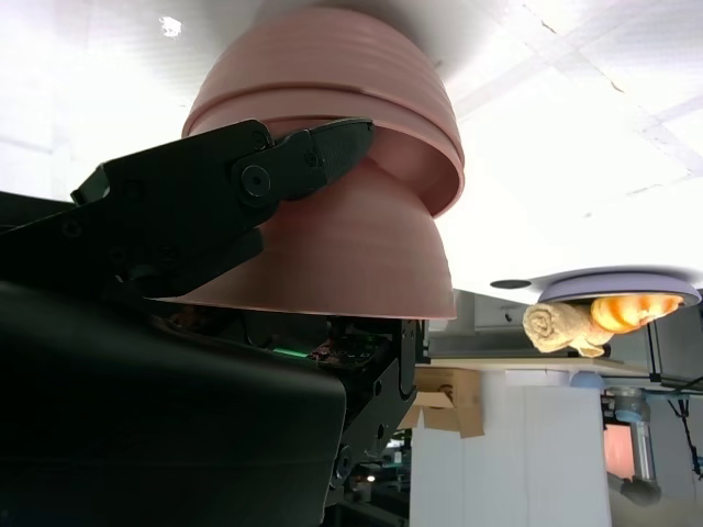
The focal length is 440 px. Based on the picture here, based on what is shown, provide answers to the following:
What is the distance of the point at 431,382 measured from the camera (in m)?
2.063

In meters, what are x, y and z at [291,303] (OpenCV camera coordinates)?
(-0.019, 0.011, 0.130)

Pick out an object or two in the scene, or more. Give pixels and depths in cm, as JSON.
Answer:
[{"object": "held bowl", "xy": [352, 247], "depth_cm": 13.6}, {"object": "stacked bowls", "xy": [331, 82], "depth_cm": 12.9}]

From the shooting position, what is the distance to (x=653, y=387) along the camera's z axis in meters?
1.692

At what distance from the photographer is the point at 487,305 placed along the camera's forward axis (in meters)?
1.834

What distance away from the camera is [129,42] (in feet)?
0.673

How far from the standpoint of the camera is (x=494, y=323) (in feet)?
5.930

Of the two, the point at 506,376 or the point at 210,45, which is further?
the point at 506,376

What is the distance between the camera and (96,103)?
0.254 m

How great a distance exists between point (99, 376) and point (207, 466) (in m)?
0.023

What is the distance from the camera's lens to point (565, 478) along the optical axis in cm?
177.0

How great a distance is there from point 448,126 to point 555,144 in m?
0.165

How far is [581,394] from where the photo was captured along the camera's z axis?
1780 mm

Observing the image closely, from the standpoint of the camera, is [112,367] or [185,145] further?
[185,145]

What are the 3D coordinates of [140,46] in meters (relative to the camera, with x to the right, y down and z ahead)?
(-0.104, -0.107, 0.208)

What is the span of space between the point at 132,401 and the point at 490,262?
49.6 cm

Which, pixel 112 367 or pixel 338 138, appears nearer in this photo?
pixel 112 367

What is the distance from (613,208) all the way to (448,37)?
24.6 cm
